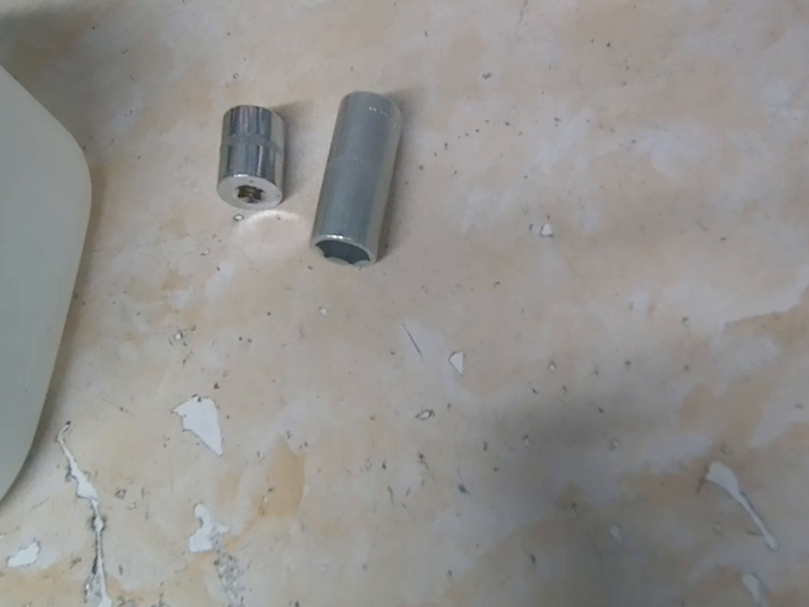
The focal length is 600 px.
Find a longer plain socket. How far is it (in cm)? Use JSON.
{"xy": [371, 119], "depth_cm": 17.7}
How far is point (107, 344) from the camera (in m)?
0.195
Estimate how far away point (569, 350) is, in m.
0.160
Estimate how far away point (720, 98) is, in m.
0.174
